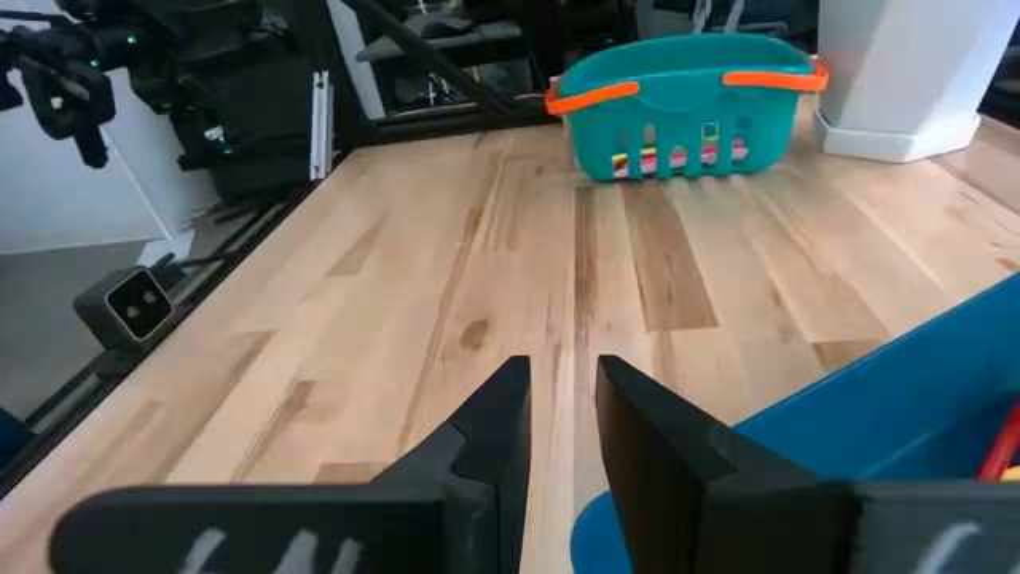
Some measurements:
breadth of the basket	212mm.
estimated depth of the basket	448mm.
